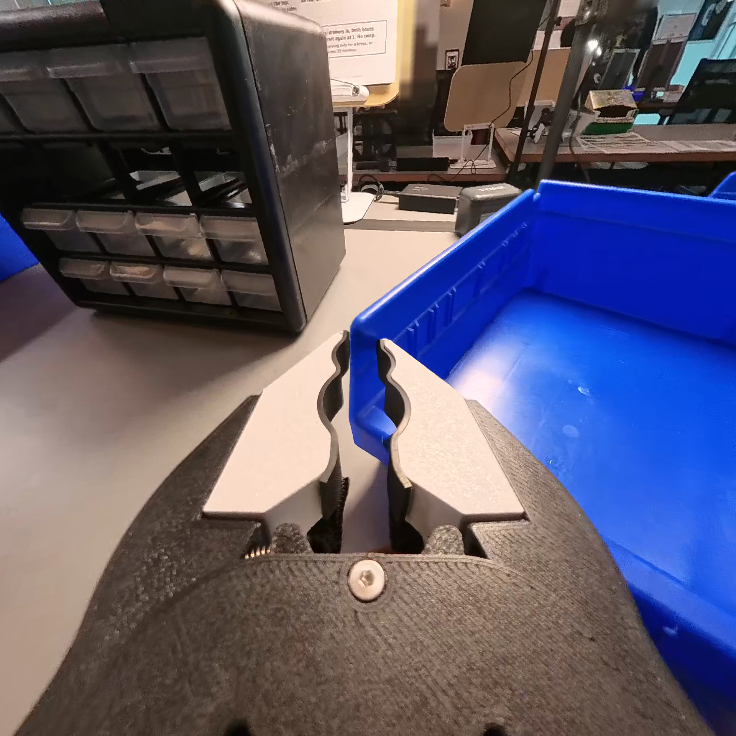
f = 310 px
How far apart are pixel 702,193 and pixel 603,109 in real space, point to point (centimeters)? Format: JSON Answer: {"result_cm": 65.1}
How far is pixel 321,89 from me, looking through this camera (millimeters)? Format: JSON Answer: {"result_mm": 264}
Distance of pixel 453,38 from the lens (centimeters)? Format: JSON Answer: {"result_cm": 137.1}
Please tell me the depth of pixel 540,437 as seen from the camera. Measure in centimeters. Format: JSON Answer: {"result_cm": 20.6}
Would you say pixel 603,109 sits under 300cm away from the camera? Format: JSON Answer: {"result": true}
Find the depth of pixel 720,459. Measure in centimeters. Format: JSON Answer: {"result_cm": 18.9}
